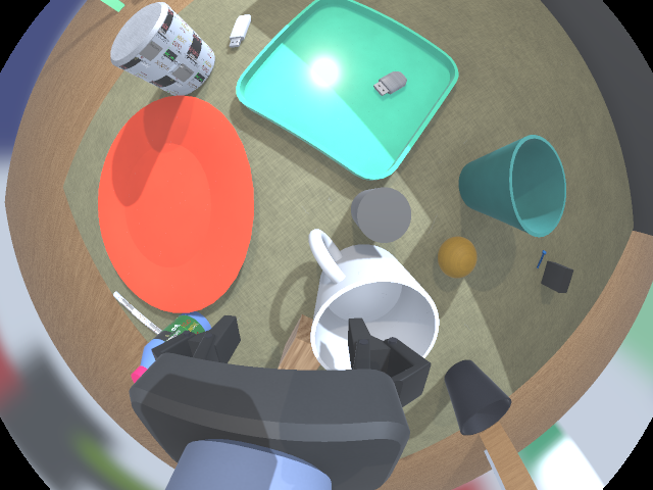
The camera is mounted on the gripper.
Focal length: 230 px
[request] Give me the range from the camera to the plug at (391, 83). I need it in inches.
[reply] 7.2 in
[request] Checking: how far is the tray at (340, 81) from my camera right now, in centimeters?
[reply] 19.2 cm
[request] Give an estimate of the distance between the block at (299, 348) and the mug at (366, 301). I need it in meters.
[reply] 0.087 m
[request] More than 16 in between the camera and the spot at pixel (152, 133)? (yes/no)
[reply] No
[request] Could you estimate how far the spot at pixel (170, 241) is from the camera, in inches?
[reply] 9.2 in
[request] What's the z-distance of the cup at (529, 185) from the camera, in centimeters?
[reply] 15.9 cm
